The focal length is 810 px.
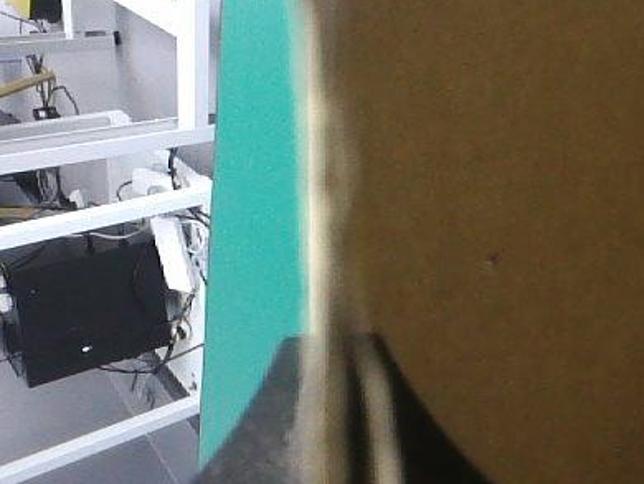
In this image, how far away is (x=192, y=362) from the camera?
284.6 cm

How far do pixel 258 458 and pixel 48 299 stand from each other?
8.119 ft

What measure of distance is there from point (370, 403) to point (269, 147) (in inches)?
19.24

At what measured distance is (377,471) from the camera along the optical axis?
84 mm

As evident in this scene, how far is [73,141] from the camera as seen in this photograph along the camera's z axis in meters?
2.296

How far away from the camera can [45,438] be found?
3.164 metres

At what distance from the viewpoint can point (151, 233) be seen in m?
2.601

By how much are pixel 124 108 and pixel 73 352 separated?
45.22 inches

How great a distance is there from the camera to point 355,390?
0.328ft

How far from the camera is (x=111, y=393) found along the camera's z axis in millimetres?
3358

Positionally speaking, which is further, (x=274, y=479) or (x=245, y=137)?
(x=245, y=137)

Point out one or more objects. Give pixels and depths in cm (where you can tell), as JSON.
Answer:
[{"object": "box", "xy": [578, 121]}, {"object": "cover", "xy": [255, 154], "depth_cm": 59.4}]

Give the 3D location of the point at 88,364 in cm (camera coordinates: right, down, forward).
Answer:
(-72.4, 37.7, 257.9)

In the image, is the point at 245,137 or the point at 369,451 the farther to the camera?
the point at 245,137

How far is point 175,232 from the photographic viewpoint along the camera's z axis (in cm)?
256.4

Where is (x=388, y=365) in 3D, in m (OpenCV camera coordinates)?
(0.008, 0.016, 0.105)

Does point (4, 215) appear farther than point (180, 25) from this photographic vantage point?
Yes

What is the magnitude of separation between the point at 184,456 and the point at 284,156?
2943 millimetres
